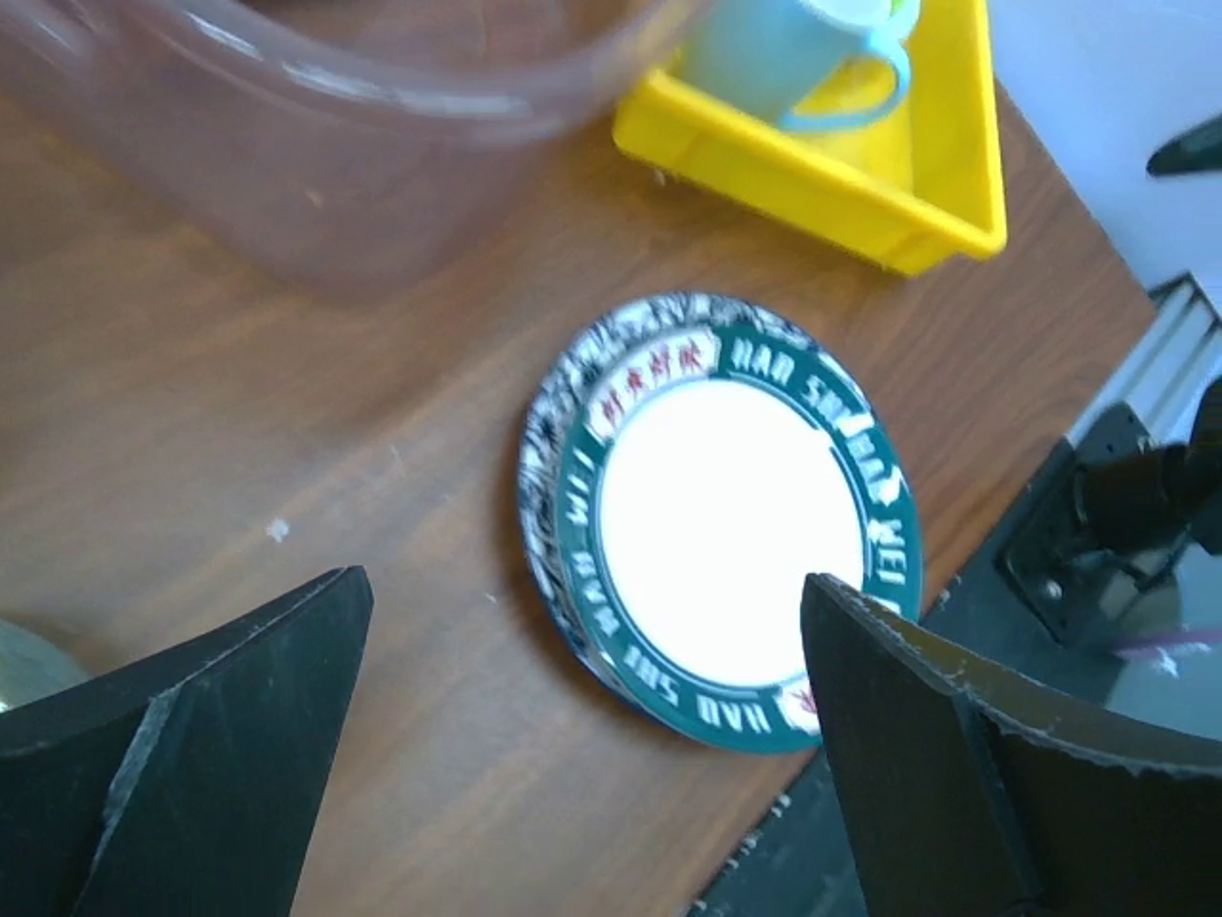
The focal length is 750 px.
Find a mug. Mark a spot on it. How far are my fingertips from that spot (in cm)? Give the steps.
Where the fingertips would meet: pixel (582, 588), depth ≈ 14.8 cm
Mug: pixel (757, 56), depth ≈ 37.9 cm
Forward = object depth - fingertip depth = 37.9 - 14.8 = 23.1 cm
Right of the fingertips ≈ 7.7 cm
Down from the fingertips ≈ -23.4 cm
Straight-line distance = sqrt(forward^2 + right^2 + down^2) = sqrt(23.1^2 + 7.7^2 + (-23.4)^2) = 33.8 cm
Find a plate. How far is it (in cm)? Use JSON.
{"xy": [711, 463], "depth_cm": 36.2}
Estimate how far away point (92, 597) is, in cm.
25.6
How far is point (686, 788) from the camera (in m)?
0.328
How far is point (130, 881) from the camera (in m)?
0.075
